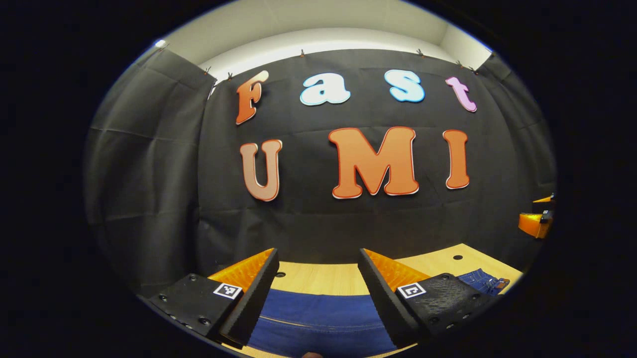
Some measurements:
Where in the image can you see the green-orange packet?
This image doesn't seem to have a green-orange packet in it.

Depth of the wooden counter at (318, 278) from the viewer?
The wooden counter at (318, 278) sits about 60 centimeters away.

